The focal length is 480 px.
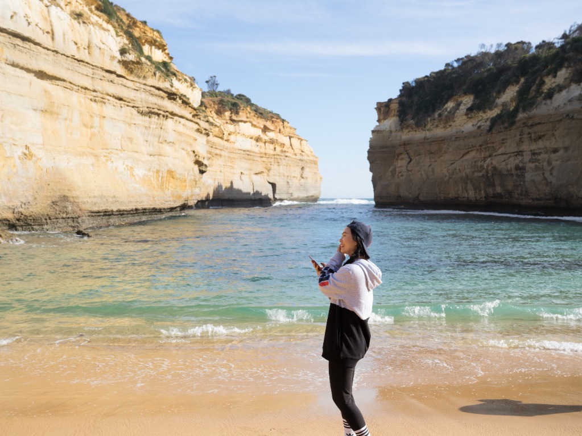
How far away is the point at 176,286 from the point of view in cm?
867

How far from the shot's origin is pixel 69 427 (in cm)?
346

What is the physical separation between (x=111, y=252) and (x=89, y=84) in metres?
8.87

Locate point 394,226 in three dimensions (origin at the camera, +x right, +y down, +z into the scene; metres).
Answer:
(4.92, 0.40, 22.73)

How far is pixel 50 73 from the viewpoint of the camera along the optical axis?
631 inches

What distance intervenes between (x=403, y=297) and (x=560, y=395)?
4.05 meters

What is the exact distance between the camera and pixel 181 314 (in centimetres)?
689

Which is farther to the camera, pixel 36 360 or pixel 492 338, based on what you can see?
pixel 492 338

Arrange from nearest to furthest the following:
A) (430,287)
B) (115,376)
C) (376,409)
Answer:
(376,409) → (115,376) → (430,287)

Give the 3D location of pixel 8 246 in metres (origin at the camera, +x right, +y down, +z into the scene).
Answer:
(-7.33, 0.75, 12.43)

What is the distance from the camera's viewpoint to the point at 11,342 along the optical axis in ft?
17.9

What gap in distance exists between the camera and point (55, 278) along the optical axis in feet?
29.7

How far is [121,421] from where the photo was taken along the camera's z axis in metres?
3.57

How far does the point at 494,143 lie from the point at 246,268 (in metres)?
25.2

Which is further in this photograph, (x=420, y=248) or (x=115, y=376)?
(x=420, y=248)

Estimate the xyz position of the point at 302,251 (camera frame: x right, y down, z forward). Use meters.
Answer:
(0.33, 0.97, 13.78)

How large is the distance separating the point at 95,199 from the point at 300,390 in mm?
15816

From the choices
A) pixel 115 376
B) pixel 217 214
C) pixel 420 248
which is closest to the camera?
pixel 115 376

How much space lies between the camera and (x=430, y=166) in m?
37.8

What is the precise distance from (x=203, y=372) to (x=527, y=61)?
107ft

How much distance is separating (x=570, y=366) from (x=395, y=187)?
3928cm

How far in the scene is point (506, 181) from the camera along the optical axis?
29523 millimetres

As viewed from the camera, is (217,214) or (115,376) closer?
(115,376)
